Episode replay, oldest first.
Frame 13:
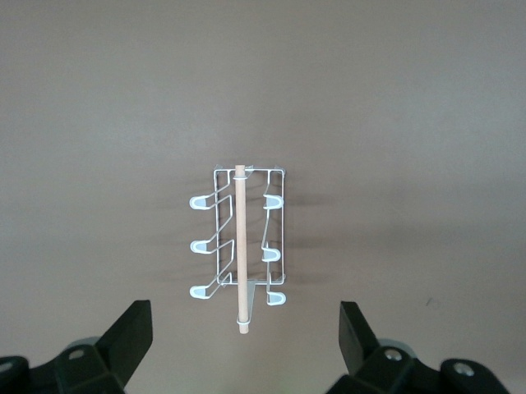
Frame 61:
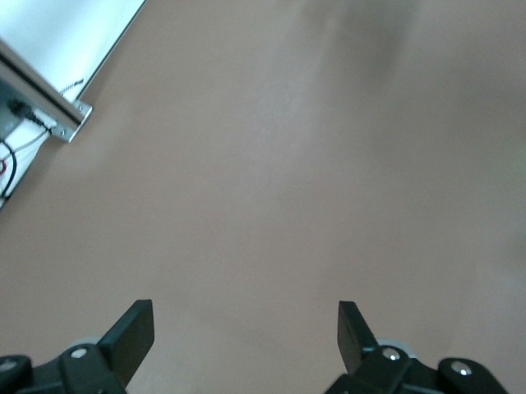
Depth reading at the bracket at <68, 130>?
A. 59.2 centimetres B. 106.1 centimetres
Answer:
A.
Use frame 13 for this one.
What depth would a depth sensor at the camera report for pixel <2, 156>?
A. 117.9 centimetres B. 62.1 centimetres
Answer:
B.
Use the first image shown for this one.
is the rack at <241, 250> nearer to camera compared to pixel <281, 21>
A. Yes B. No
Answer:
A.
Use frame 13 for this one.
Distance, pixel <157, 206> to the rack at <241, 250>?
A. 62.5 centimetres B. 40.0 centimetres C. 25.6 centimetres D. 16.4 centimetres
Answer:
C.
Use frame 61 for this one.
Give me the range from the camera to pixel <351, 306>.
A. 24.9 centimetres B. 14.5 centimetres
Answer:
B.
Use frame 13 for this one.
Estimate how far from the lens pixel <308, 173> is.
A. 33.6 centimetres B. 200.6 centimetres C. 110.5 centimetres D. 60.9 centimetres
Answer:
D.
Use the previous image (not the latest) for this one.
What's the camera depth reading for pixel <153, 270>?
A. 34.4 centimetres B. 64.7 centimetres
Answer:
B.
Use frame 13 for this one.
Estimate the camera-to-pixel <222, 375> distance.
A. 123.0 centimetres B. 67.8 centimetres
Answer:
B.
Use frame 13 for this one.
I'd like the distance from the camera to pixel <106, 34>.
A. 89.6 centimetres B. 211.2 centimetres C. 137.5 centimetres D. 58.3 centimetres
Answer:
D.
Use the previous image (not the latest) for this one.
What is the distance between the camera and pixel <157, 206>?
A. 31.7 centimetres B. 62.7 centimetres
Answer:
B.
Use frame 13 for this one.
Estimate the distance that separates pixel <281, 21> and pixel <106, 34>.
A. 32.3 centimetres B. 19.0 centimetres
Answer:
A.
